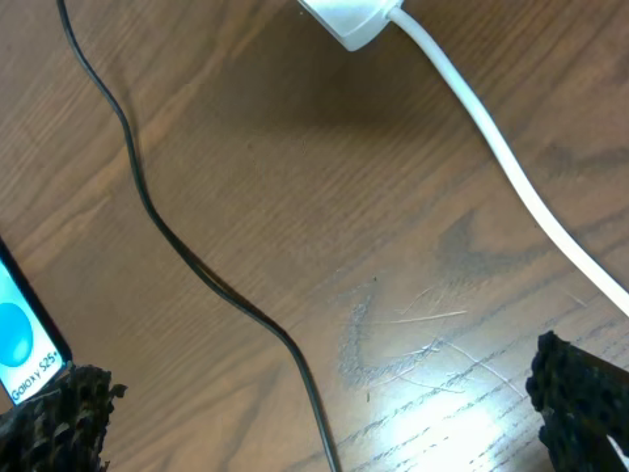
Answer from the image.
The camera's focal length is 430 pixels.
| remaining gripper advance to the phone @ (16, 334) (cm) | 21.2 |
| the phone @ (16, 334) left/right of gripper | left |
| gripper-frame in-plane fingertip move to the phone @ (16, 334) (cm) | 24.1 to the left, then 15.1 down |
